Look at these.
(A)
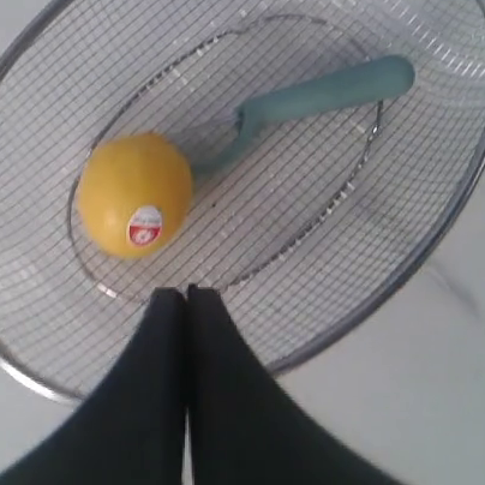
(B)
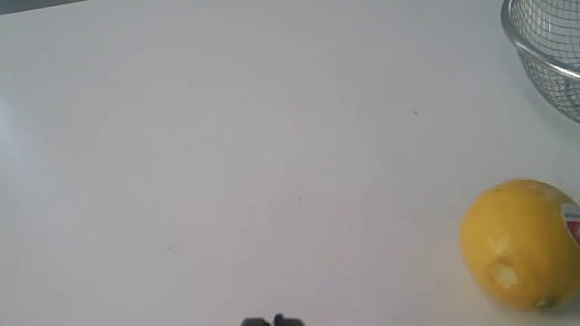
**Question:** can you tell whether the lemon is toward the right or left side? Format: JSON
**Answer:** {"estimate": "right"}

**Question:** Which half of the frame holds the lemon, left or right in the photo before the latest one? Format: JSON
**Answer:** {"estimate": "left"}

